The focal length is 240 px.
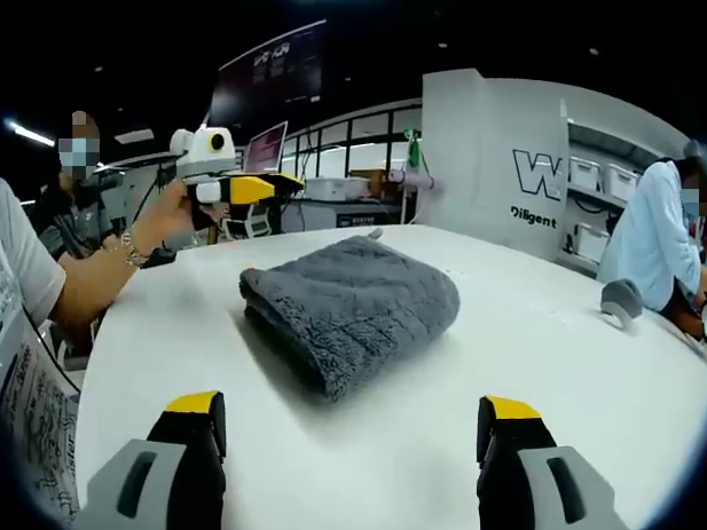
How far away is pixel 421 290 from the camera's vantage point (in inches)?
8.26

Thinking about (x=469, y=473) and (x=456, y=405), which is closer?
(x=469, y=473)

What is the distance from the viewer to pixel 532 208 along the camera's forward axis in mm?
1925

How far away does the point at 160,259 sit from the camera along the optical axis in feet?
1.35

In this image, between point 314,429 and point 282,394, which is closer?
point 314,429

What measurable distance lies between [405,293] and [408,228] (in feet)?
2.79

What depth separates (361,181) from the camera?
8.266 ft

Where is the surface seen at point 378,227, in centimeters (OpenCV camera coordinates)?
(10.1, -15.2, 95.8)

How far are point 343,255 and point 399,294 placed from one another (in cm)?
9.1

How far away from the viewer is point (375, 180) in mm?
2681

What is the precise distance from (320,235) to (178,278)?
0.45 metres

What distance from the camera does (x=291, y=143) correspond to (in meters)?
5.36

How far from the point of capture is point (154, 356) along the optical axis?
0.17 meters

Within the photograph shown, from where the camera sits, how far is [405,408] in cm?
15.5

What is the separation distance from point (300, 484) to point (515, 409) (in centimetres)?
11.8

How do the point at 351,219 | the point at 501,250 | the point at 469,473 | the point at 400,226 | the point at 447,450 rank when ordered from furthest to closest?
1. the point at 351,219
2. the point at 400,226
3. the point at 501,250
4. the point at 447,450
5. the point at 469,473

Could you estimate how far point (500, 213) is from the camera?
217.2 cm

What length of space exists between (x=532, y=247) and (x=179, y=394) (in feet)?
8.89

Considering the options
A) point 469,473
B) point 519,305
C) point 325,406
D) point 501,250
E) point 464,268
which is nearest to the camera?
point 469,473

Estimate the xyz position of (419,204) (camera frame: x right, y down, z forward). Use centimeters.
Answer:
(77.5, -71.9, 270.1)

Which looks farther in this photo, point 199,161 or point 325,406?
point 199,161

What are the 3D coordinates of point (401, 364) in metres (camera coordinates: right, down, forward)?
(0.044, 0.091, 0.204)

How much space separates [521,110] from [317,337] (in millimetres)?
2914
